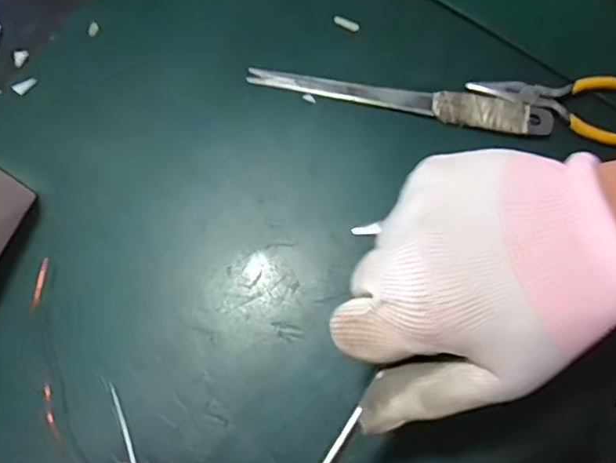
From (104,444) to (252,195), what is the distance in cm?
17.5

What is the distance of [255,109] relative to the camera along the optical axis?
0.400m

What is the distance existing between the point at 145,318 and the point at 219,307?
0.047 m

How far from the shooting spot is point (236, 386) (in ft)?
1.145

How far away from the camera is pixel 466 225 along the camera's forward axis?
0.696ft

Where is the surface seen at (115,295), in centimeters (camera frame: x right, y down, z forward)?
(-12.3, 4.0, 36.4)

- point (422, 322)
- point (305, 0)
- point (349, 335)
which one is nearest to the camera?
point (422, 322)

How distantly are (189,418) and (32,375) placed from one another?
0.099 metres

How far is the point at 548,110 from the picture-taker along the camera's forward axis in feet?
1.242

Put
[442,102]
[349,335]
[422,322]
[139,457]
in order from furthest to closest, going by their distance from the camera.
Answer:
[442,102] > [139,457] > [349,335] > [422,322]

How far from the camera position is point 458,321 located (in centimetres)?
20.4

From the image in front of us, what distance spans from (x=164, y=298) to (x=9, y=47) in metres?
0.236

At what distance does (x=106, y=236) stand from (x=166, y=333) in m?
0.078

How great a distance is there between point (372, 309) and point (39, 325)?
9.36 inches

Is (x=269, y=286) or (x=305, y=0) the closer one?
(x=269, y=286)

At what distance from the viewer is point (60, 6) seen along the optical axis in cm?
43.4

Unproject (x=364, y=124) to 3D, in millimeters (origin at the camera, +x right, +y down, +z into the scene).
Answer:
(40, -75, 389)

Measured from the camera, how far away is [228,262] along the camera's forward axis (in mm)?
372

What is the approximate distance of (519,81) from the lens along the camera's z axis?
0.383m

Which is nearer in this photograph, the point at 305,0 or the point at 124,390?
the point at 124,390

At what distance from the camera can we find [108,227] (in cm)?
37.8

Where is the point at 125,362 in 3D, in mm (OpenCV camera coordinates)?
(-111, 80, 352)

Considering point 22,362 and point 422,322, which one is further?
point 22,362
